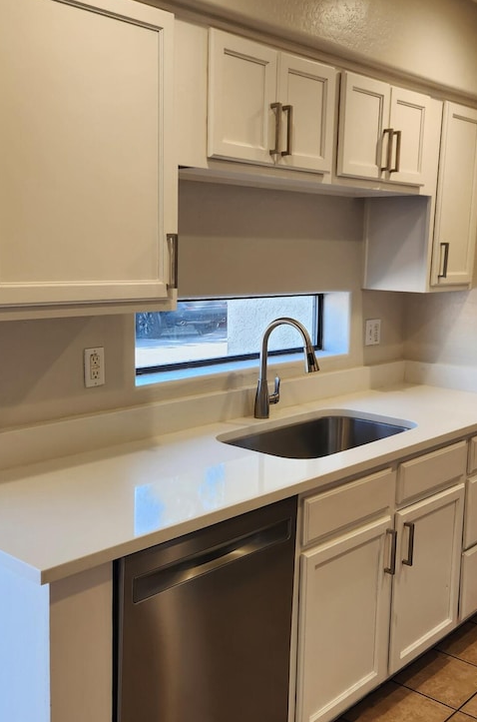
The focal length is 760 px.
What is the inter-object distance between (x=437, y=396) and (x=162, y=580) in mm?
1818

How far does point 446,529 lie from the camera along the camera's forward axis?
263 cm

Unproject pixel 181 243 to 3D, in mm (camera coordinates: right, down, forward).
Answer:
(-181, -371, 2390)

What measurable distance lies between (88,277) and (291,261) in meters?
1.23

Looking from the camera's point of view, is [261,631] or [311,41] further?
[311,41]

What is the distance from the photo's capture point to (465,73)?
9.58 ft

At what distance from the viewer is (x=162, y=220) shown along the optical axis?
74.1 inches

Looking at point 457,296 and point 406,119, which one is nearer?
point 406,119

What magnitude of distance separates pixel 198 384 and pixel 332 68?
1075 mm

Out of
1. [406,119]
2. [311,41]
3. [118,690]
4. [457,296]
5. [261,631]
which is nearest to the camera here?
[118,690]

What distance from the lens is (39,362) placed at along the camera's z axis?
6.58ft

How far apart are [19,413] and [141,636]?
0.71m

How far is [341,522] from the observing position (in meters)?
2.11

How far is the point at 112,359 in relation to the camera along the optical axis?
7.19 ft

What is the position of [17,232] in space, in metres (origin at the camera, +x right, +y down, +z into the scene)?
(-0.47, -0.27, 1.59)

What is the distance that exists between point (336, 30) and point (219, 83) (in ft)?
1.75

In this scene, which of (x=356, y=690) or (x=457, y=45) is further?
(x=457, y=45)

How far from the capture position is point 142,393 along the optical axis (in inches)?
90.4

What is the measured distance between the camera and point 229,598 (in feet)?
5.80

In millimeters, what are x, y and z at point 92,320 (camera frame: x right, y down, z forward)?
(-409, -114, 2112)

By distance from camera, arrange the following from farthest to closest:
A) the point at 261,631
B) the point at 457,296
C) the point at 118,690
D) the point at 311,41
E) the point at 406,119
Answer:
the point at 457,296
the point at 406,119
the point at 311,41
the point at 261,631
the point at 118,690

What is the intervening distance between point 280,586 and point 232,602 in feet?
0.63

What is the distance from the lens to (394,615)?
94.5 inches
